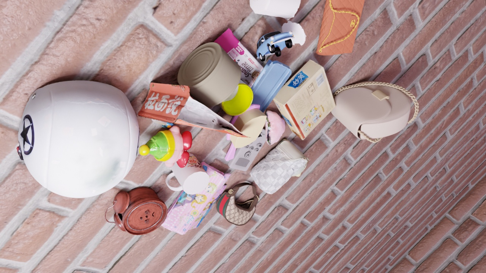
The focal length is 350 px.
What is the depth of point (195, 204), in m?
1.009
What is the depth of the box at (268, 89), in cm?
90.8
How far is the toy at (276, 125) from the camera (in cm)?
102.9
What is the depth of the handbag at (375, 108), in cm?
109.2
